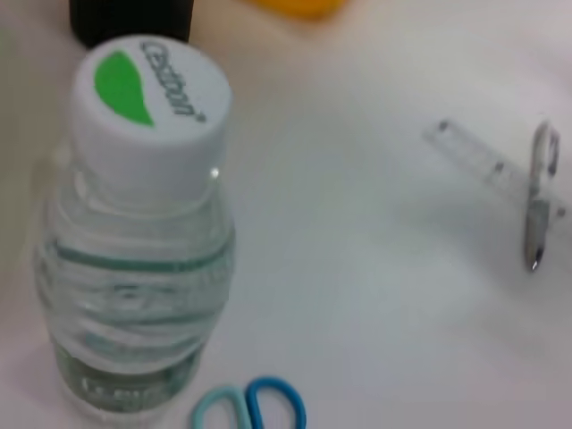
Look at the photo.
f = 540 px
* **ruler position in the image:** (x=483, y=161)
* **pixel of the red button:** No red button in view.
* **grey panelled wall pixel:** Not in the image.
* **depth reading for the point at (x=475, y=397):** 29.1 centimeters.
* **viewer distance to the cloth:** No cloth visible.
